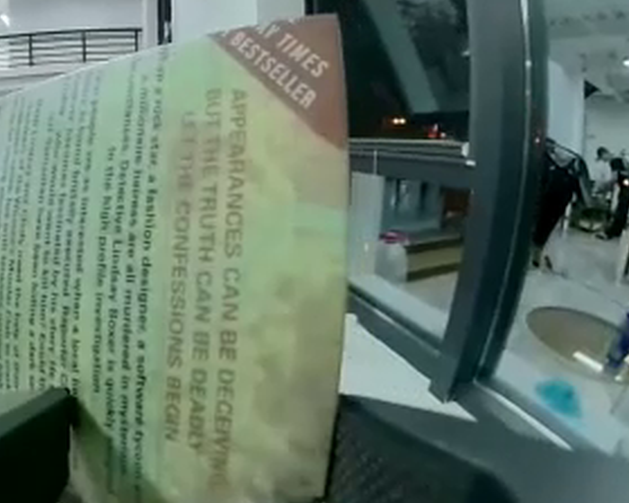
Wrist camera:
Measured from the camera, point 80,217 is 8.1 cm away.
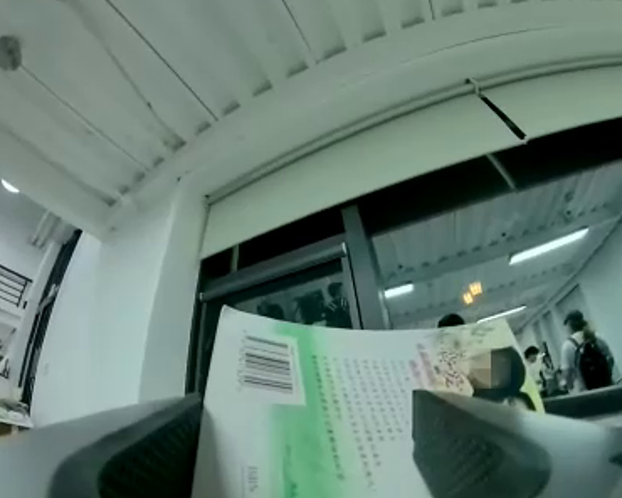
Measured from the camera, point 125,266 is 136.9 cm away.
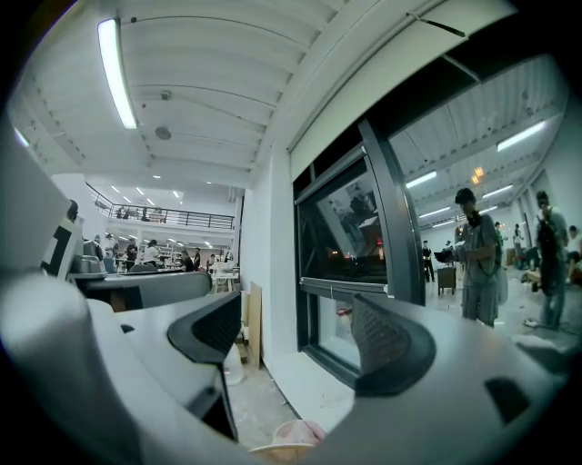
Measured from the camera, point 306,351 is 100.8 cm away.
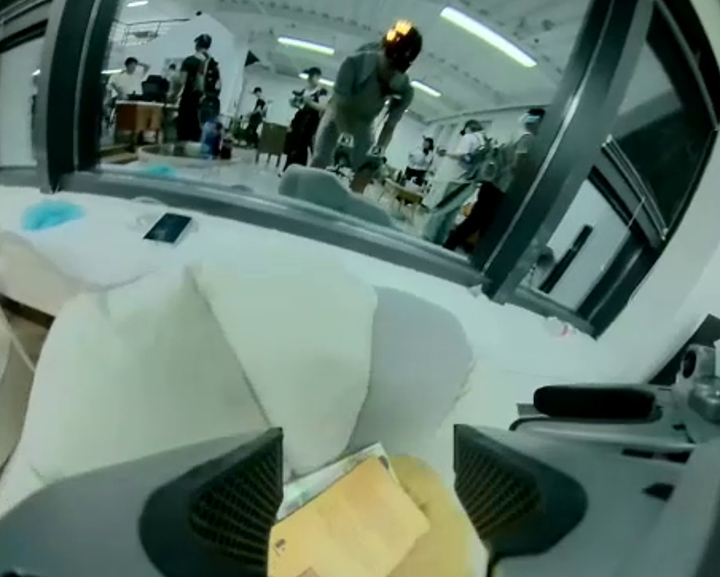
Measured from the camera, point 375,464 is 33.0 cm away.
